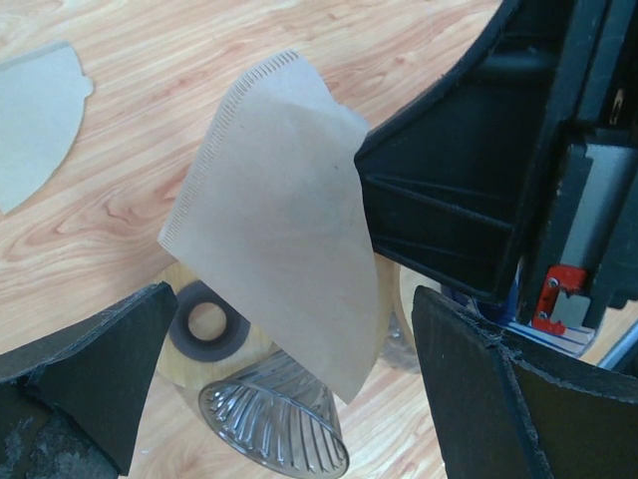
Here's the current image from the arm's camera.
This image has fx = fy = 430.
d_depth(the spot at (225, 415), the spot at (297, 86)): 0.161 metres.
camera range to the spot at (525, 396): 0.081 metres.
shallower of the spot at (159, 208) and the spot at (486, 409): The spot at (486, 409).
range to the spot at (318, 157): 0.143 metres.
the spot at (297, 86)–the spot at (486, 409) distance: 0.113 metres.
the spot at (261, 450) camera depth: 0.313 metres.
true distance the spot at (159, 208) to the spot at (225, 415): 0.170 metres.
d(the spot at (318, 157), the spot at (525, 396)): 0.092 metres.
